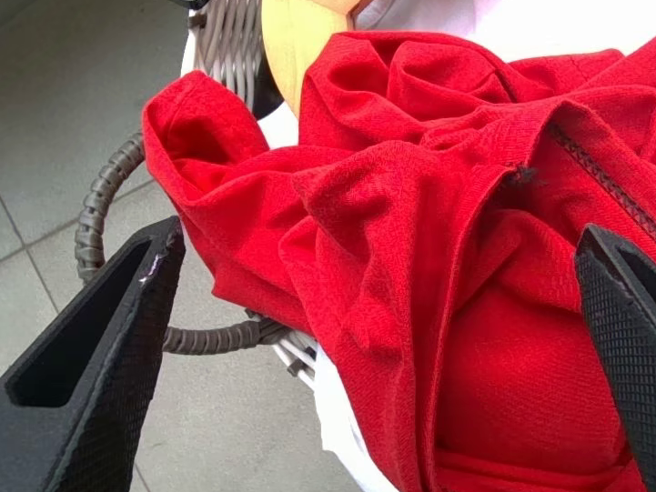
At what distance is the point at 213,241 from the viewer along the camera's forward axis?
0.265 meters

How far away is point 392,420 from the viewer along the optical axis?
0.532 feet

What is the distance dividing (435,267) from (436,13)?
16.3 cm

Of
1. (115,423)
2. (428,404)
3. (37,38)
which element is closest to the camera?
(115,423)

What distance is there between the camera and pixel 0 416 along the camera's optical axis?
0.243 feet

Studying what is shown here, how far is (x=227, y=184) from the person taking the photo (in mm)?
258

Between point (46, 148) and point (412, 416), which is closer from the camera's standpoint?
point (412, 416)

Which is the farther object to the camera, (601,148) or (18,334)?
(18,334)

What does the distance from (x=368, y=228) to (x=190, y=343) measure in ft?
0.510

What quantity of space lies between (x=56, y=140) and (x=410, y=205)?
687 mm

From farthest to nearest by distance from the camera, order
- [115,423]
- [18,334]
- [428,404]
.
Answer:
[18,334] → [428,404] → [115,423]

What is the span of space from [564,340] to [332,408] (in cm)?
16.3

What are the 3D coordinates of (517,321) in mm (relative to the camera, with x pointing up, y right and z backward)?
(-22, 54, -170)

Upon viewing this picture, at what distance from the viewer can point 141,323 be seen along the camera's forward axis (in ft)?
0.322

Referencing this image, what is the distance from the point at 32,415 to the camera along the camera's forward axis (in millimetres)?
74

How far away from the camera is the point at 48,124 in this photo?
0.723 metres

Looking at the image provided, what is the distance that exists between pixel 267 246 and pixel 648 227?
6.06 inches

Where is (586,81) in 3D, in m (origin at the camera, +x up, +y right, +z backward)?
(0.060, 0.094, -0.218)

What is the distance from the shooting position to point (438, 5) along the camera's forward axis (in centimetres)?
27.0

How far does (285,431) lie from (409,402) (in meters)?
0.599

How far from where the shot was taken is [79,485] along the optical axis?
0.235 ft

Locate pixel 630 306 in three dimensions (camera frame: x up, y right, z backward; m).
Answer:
(-0.010, 0.051, -0.100)

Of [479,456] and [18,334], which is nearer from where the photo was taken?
[479,456]
